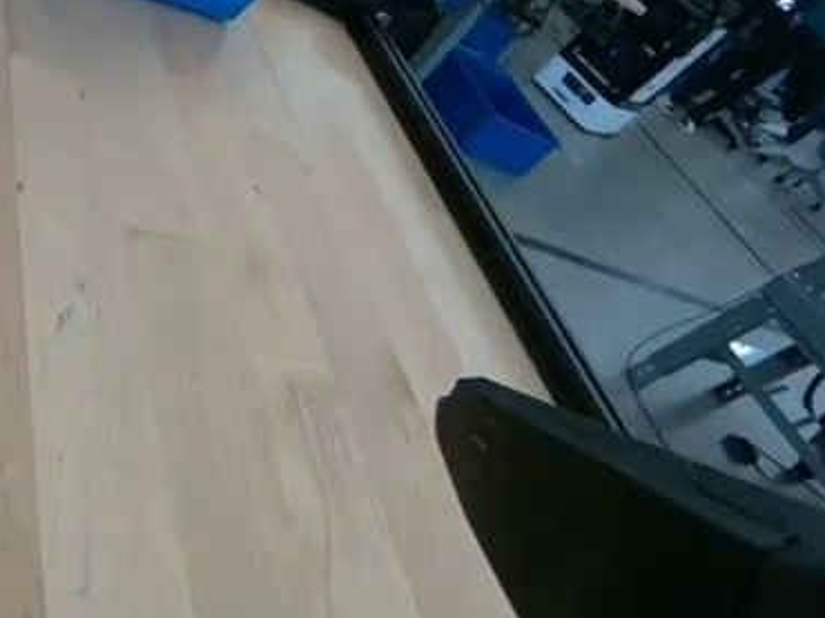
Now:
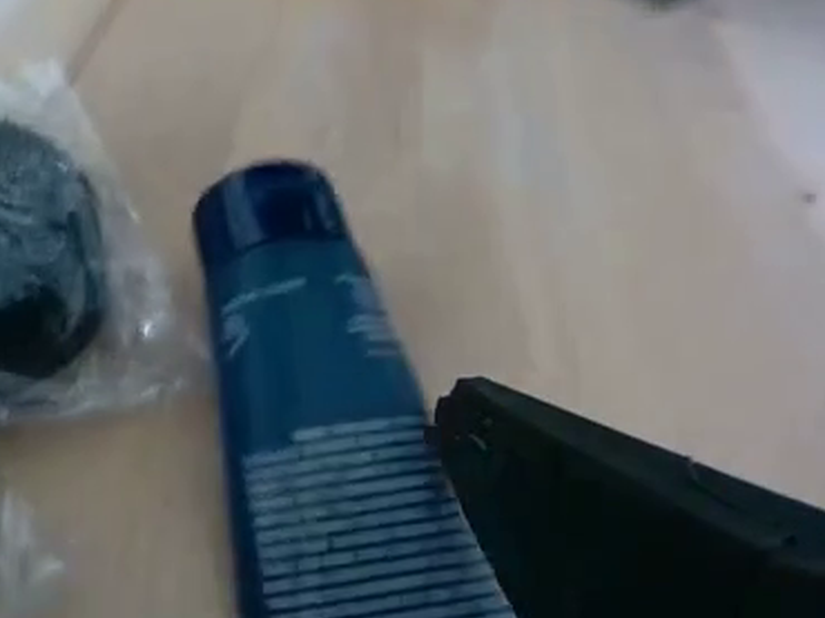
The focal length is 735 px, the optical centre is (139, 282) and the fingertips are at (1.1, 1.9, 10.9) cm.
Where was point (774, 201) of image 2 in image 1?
[0, 189]
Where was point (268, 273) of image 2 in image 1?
out of view
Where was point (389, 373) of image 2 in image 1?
out of view
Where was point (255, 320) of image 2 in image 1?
out of view
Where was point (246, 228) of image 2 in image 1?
out of view
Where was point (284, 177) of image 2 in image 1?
out of view
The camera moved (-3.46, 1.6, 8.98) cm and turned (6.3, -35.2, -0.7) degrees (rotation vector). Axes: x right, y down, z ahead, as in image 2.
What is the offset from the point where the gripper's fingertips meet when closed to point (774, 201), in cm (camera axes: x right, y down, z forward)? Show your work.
Match in image 1: (0, 189)
Lens distortion: small
Corrected for the turn = (0, 189) rotated by (-6.3, 35.2, 0.7) degrees = (474, 270)
Parallax in x = 474 - 774 = -300 px
Pixels from centre = 474 - 139 = 335 px
Depth = (focal length · move right - pixels from centre · move ahead) / parallax = (735 · (-3.46) - 335 · 8.98) / (-300) = (-2543.1 - 3008.3) / (-300) = -5551.4 / (-300) = 18.5 cm
Right of the camera ≈ 16.2 cm
Down from the camera ≈ -2.1 cm
From the fingertips = (right, down, depth) - fingertips = (16.2, -2.1, 18.5) - (1.1, 1.9, 10.9) = (15.1, -4.0, 7.6) cm
Between the fingers? no
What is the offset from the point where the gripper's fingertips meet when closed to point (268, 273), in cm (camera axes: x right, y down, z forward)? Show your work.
Match in image 1: out of view, so can't triangulate
Depth ≈ 11.9 cm
Right of the camera = (x - centre x) · depth / focal length = (268 - 139) · 11.9 / 735 = 2.1 cm
Down from the camera = (y - centre y) · depth / focal length = (273 - 282) · 11.9 / 735 = -0.1 cm
From the fingertips = (right, down, depth) - fingertips = (2.1, -0.1, 11.9) - (1.1, 1.9, 10.9) = (1.0, -2.0, 1.0) cm
Between the fingers? no
